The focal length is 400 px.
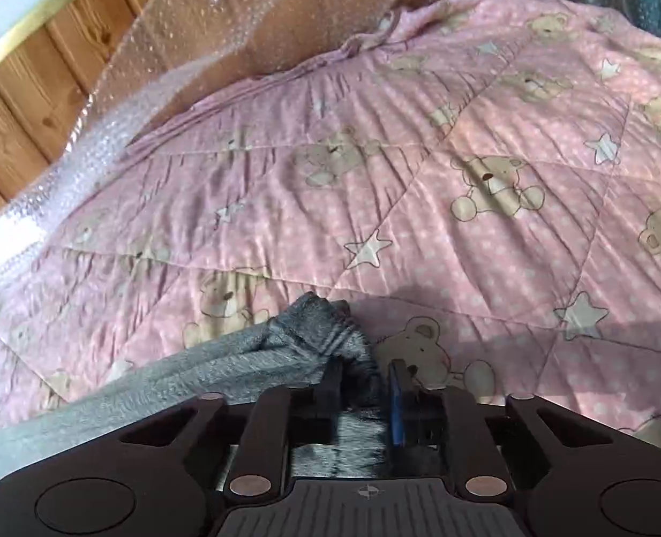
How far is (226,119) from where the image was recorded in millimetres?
389

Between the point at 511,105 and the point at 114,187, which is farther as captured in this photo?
the point at 114,187

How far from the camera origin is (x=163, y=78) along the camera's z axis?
33.4 centimetres

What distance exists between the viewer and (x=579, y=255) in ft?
0.566

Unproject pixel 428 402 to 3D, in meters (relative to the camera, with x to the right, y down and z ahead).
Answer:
(0.023, 0.031, 0.088)

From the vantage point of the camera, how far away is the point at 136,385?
191mm

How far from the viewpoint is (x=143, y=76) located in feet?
1.070

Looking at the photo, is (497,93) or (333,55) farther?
(333,55)

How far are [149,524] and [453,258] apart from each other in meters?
0.185

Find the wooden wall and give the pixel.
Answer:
[43,119]

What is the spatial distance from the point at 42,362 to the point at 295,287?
24.9 centimetres

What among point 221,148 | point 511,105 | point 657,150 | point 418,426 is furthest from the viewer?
point 221,148

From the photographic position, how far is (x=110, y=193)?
381 millimetres

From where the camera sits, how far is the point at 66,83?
0.301m

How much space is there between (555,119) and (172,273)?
0.977 ft

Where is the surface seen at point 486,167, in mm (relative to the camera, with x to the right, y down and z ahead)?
(97, -65, 233)

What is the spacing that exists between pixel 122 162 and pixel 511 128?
394mm

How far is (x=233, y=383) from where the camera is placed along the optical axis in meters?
0.173
